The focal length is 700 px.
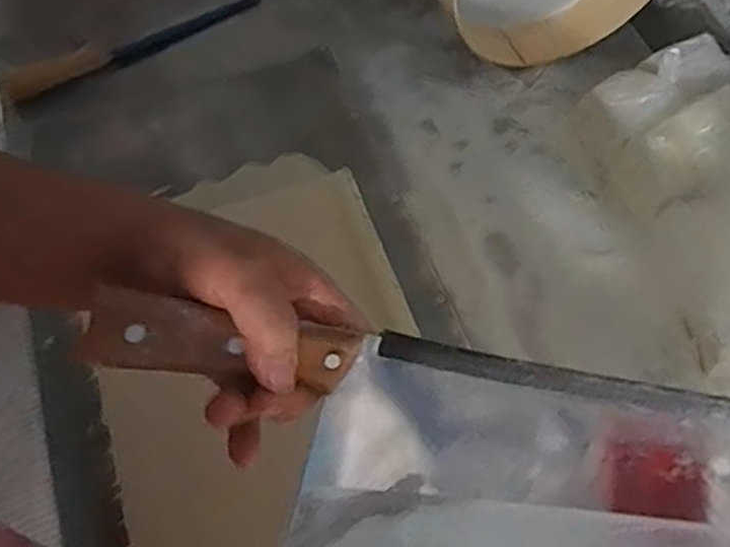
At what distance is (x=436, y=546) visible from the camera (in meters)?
0.366

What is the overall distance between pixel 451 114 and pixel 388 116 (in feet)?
0.254

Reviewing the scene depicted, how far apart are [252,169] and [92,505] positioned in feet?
1.156

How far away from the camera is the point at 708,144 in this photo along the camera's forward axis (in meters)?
0.669

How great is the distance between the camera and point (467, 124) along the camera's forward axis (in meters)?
0.826

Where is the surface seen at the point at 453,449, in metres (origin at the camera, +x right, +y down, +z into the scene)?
(0.046, 0.088, 0.360)

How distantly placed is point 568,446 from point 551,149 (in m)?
0.506

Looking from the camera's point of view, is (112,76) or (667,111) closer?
(667,111)

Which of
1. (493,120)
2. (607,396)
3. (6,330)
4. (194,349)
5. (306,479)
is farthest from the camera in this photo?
(6,330)

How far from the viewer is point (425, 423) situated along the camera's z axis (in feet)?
1.160

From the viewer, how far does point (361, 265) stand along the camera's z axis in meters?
0.561

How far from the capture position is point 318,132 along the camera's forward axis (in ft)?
2.669

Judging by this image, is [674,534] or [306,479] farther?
[674,534]

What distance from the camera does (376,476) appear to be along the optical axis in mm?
349

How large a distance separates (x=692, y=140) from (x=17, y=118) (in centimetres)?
73.3

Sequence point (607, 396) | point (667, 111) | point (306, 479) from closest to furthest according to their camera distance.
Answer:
point (306, 479), point (607, 396), point (667, 111)

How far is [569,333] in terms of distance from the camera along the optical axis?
0.696 metres

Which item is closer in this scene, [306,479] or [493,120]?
[306,479]

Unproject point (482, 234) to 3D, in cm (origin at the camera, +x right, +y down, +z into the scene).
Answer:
(12.9, -4.3, 75.7)

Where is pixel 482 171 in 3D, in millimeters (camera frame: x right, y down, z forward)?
(137, -119, 796)

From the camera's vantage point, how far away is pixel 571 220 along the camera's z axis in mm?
764

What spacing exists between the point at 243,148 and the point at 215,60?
0.411 ft

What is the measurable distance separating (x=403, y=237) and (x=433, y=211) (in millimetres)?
59
